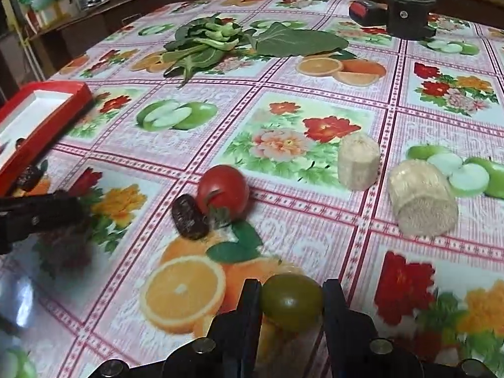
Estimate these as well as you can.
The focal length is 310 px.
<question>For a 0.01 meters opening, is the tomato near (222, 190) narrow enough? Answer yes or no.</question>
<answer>No.</answer>
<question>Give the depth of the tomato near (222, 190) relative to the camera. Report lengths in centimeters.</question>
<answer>15.7 centimeters.</answer>
